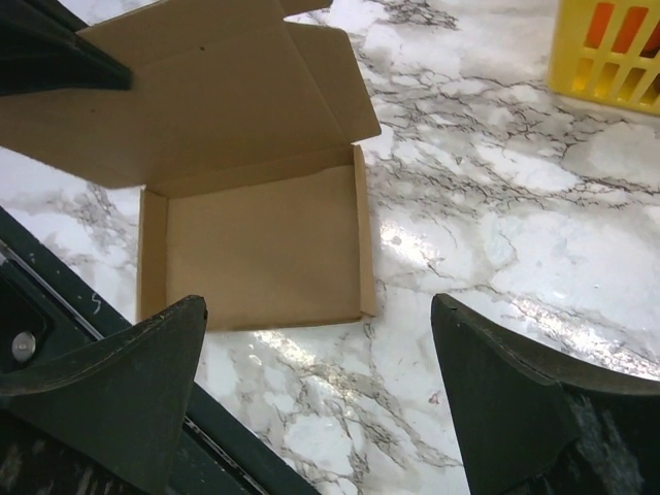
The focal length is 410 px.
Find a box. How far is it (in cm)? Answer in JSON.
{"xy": [241, 116], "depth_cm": 26.0}
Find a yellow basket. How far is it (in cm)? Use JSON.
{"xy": [605, 45], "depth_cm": 23.0}
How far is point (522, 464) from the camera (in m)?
0.08
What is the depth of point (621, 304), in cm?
27.0
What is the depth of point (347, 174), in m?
0.34
